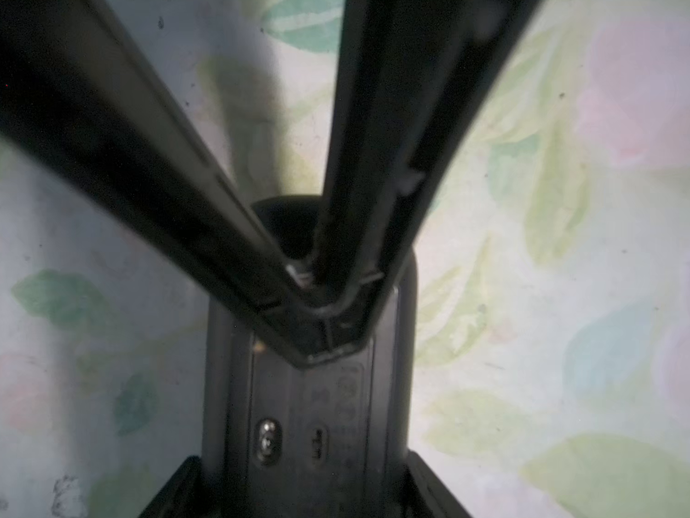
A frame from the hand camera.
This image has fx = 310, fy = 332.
The camera is separated from the spot at x=469, y=244 by 103 mm.
A straight line from the mouse at x=347, y=408 to the spot at x=210, y=422 would be 33 mm long.
As far as I can tell, the mouse at x=347, y=408 is 71 mm from the camera.
The Euclidean distance from the spot at x=169, y=504 to the spot at x=350, y=477 measures 42 mm.
